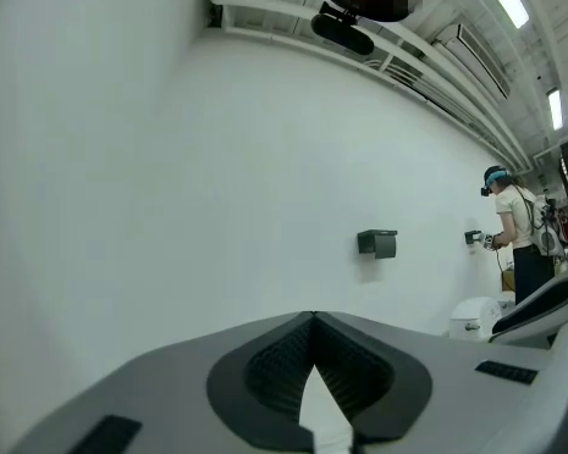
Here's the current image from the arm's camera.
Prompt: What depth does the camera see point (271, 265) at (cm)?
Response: 72.1 cm.

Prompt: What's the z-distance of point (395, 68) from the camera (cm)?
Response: 117.1 cm.

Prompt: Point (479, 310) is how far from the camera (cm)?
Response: 56.3 cm.

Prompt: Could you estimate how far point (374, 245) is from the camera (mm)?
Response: 737 mm.

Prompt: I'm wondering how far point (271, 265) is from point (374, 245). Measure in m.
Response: 0.445 m.

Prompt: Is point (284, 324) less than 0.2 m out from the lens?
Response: Yes.

